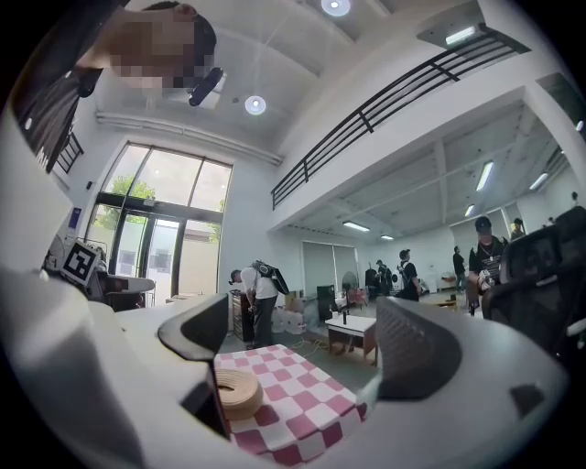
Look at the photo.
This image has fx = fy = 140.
In this picture, how far from the camera is point (315, 181)?
A. 3.9 m B. 1.3 m C. 6.8 m D. 2.3 m
D.
In this picture, how far from the camera is point (362, 291)?
A. 2.1 m B. 4.5 m
B.
In this picture, how far from the camera is point (256, 179)?
A. 2.6 m B. 1.7 m C. 4.0 m
C.
In this picture, how far from the camera is point (266, 122)?
A. 3.8 m B. 1.1 m C. 2.1 m D. 6.9 m
A.
